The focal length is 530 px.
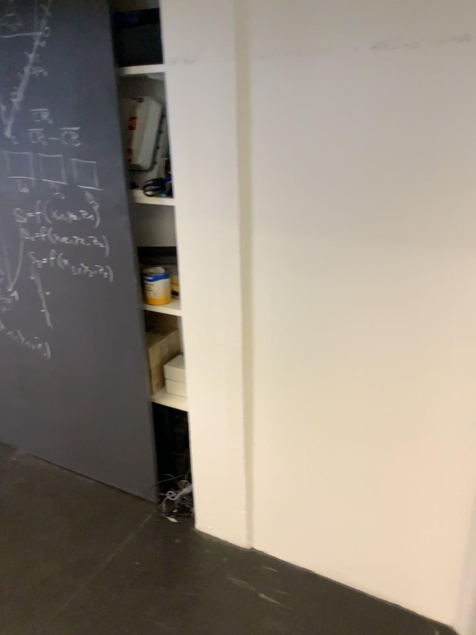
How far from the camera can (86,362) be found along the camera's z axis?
2125 millimetres

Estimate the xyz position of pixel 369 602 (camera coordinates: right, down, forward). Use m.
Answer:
(0.44, 0.96, 1.73)

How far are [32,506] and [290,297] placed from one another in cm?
149

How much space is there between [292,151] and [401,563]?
1305mm

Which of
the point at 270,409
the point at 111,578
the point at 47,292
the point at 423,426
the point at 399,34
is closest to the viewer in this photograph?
the point at 399,34

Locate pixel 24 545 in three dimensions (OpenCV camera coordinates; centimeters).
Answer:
(-81, 89, 200)

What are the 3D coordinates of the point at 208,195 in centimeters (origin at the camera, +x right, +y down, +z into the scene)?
(-8, -34, 154)

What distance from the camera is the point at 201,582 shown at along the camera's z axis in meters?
1.82

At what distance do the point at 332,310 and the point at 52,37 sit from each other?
4.06 ft

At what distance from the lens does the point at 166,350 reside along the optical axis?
2088 mm

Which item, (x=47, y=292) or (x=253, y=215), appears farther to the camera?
(x=47, y=292)

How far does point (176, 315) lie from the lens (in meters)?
2.09

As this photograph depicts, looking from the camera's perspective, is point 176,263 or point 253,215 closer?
point 253,215

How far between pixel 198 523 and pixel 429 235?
1397 mm

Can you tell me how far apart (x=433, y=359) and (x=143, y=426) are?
119cm

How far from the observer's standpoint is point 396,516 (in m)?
1.62

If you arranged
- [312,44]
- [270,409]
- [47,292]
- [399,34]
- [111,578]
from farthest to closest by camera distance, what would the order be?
[47,292], [111,578], [270,409], [312,44], [399,34]

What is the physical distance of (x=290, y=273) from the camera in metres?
1.52

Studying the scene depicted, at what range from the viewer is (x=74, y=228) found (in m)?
1.91

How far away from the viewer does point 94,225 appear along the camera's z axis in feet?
6.10

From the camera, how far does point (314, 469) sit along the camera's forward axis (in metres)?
1.71

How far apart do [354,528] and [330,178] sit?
1.12 m

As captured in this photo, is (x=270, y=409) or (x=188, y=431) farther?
(x=188, y=431)
